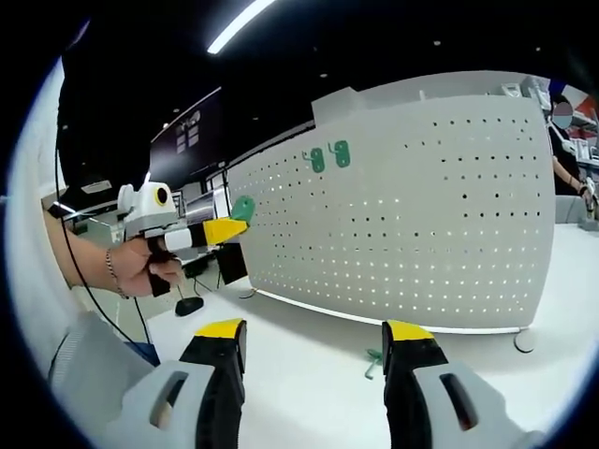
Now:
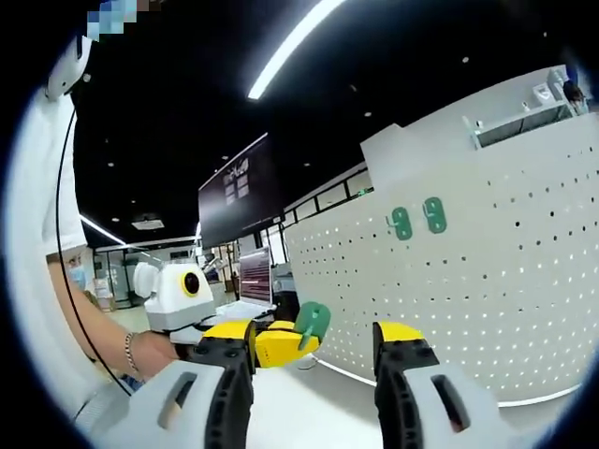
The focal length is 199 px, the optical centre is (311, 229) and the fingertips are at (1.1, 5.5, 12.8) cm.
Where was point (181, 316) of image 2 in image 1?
[154, 219]
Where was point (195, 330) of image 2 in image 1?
[162, 230]
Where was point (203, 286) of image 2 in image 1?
[166, 200]
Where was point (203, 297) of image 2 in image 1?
[169, 208]
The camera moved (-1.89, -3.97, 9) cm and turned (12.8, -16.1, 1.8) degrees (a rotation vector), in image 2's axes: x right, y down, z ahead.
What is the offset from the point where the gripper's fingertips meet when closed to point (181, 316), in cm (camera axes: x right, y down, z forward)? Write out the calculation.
Same point in image 1: (154, 219)
Lens distortion: too large to triangulate
Estimated depth ≈ 14.8 cm
Right of the camera ≈ -12.6 cm
Down from the camera ≈ 8.4 cm
From the fingertips = (right, down, depth) - fingertips = (-12.6, 8.4, 14.8) - (1.1, 5.5, 12.8) = (-13.7, 2.9, 2.0) cm
Between the fingers? no
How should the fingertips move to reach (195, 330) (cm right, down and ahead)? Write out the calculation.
Same point in image 1: (162, 230)
Lens distortion: too large to triangulate
Estimated depth ≈ 14.9 cm
Right of the camera ≈ -11.2 cm
Down from the camera ≈ 9.8 cm
From the fingertips = (right, down, depth) - fingertips = (-11.2, 9.8, 14.9) - (1.1, 5.5, 12.8) = (-12.3, 4.3, 2.1) cm
Between the fingers? no
